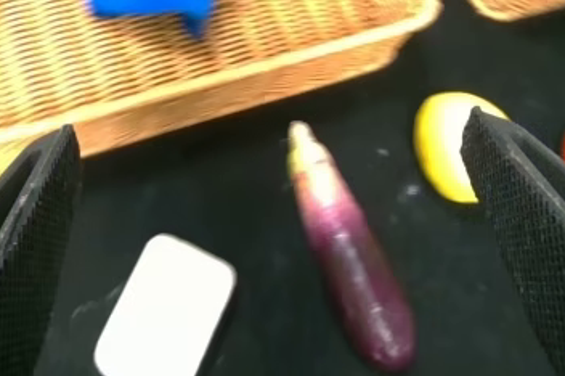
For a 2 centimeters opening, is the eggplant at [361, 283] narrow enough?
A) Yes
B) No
B
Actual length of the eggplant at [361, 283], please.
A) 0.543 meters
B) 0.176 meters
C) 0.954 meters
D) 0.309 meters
B
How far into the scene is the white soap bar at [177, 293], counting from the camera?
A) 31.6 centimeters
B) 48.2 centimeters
A
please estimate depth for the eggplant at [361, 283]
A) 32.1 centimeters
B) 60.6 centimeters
A
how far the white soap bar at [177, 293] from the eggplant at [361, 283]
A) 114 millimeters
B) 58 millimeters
A
